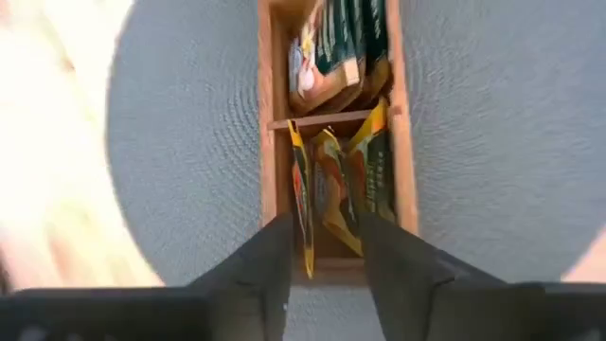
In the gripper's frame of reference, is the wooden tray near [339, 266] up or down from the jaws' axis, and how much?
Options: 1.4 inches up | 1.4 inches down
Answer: 1.4 inches down
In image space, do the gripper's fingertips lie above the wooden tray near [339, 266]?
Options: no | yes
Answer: yes
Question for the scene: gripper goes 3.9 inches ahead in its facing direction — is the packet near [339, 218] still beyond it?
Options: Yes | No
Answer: No
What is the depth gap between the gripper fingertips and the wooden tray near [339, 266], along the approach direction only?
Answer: 0.9 inches
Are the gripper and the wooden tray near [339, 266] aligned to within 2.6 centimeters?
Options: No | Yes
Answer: No
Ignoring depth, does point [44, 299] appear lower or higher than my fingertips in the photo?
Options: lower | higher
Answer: lower
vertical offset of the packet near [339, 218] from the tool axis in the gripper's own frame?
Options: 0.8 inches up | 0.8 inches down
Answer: 0.8 inches down
